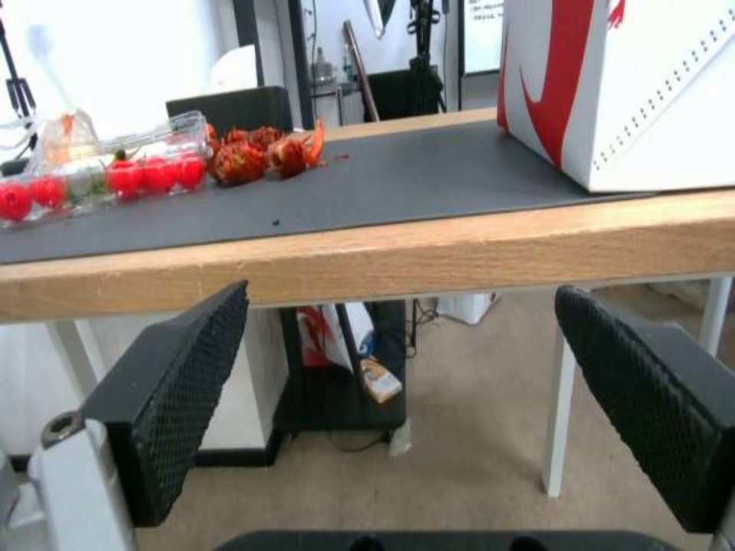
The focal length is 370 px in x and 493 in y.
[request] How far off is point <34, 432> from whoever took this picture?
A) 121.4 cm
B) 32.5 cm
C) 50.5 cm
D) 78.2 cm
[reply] A
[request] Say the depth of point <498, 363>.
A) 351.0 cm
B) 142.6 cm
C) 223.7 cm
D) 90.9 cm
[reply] B
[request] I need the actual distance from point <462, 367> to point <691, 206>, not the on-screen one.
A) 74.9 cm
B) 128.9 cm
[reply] B
